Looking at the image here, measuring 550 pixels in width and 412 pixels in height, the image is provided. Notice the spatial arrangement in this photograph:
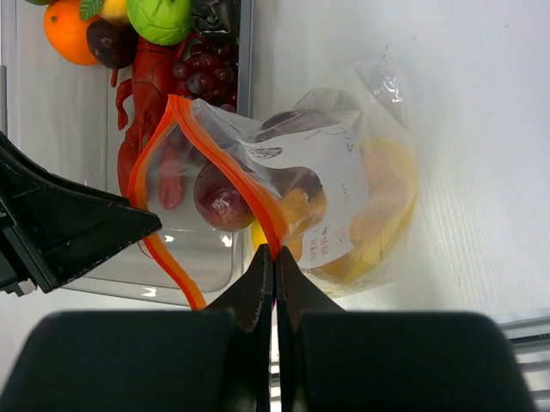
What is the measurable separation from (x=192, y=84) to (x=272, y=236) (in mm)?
273

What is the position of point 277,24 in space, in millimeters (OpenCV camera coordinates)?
(-2, -219, 394)

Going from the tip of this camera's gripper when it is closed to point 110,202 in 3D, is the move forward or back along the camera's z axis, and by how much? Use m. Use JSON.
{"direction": "forward", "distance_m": 0.078}

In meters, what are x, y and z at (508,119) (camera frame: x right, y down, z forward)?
(0.235, -0.092, 0.340)

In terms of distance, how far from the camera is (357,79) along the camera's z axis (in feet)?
1.20

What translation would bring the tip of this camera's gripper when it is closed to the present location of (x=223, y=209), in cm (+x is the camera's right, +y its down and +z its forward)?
(-4.0, -1.9, 10.3)

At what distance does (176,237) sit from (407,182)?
0.947 feet

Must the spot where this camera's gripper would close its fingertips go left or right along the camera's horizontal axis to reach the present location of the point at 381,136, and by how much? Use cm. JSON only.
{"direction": "right", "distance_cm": 10.9}

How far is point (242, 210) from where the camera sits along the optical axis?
254 millimetres

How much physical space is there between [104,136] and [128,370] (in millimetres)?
501

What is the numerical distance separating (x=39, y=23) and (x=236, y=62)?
0.35 meters

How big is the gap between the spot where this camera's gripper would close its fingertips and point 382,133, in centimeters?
25.0

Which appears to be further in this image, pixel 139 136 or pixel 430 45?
pixel 139 136

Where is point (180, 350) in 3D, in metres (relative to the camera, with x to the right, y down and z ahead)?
(-0.009, 0.014, 0.032)

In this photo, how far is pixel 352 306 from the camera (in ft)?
1.28

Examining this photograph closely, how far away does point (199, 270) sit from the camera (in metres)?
0.43

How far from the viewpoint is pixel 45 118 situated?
19.11 inches

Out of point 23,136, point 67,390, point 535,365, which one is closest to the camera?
point 67,390

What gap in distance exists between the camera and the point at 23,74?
0.49m

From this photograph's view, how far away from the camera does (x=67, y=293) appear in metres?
0.49

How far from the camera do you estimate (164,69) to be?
0.39 metres

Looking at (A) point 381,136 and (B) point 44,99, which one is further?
(B) point 44,99

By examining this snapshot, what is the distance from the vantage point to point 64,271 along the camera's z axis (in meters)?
0.22

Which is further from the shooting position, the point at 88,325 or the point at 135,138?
the point at 135,138

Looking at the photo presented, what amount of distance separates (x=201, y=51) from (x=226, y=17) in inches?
1.95

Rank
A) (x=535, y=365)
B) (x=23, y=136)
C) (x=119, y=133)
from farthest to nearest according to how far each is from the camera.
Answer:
(x=23, y=136) → (x=119, y=133) → (x=535, y=365)

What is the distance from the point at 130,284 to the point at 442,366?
40.3cm
